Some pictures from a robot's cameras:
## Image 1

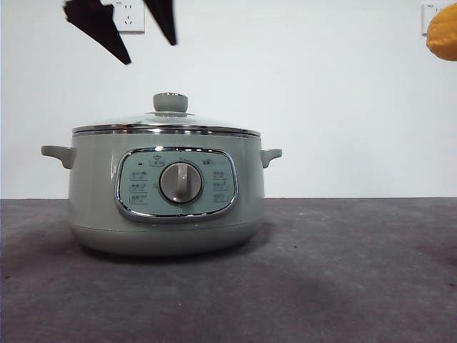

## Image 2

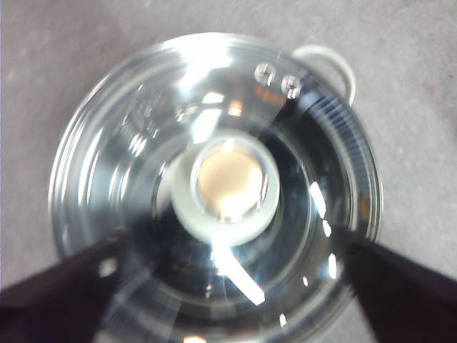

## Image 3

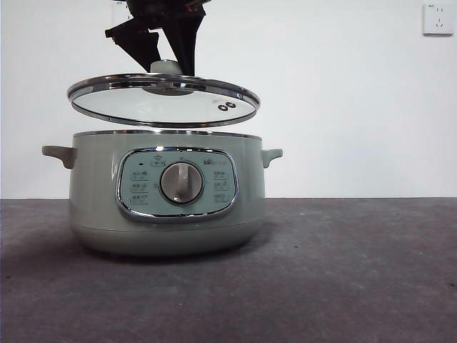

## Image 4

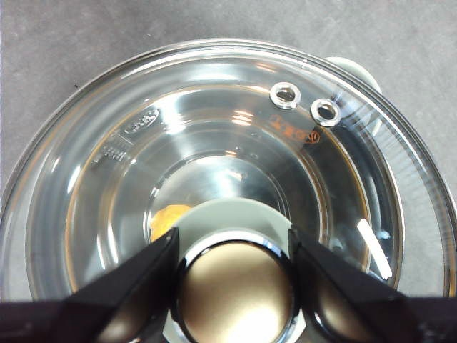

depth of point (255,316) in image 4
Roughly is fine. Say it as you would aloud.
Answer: ten centimetres
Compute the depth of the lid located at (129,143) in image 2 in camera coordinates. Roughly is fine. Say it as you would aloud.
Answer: twenty-eight centimetres
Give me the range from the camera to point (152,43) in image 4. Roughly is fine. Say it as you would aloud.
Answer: thirty-five centimetres
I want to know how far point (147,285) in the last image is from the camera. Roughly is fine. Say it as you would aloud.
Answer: nine centimetres
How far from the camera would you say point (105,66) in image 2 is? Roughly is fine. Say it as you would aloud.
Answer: forty centimetres
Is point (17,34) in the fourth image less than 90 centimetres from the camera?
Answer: yes
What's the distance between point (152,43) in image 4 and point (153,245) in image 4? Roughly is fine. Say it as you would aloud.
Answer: thirty centimetres
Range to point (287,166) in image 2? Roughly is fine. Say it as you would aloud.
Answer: thirty-four centimetres
